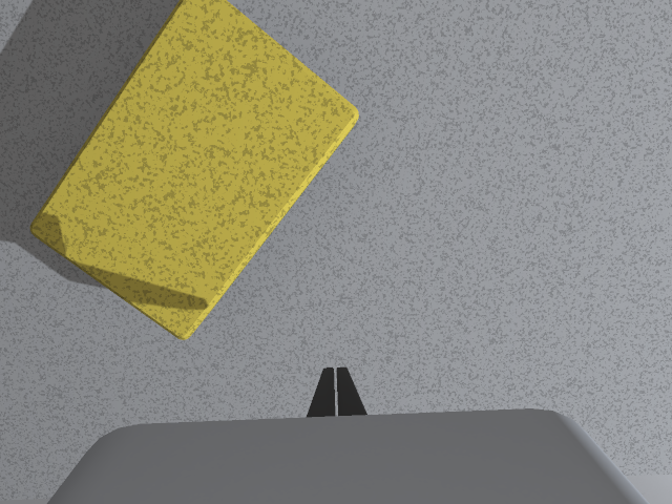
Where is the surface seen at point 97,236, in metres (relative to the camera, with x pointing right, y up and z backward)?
(-0.091, 0.006, -0.182)

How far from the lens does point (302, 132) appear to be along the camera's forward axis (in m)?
0.173

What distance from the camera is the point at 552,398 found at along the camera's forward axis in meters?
0.237

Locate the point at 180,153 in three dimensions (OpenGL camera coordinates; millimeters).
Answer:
(-57, 36, -175)

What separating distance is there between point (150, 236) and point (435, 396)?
153 millimetres

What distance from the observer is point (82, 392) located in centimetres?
23.8

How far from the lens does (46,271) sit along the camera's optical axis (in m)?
0.226

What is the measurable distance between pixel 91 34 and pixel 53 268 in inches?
4.22

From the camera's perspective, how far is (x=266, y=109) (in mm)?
172

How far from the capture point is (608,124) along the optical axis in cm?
21.0

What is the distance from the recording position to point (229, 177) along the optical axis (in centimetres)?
17.7

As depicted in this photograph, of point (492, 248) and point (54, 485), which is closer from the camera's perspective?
point (492, 248)

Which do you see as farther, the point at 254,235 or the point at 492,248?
the point at 492,248

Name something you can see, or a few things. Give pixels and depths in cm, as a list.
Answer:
- sponge [193, 164]: 17.6 cm

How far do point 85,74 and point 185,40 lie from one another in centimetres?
6.9

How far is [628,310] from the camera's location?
22.8 cm

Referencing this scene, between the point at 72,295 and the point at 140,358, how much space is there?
0.044m
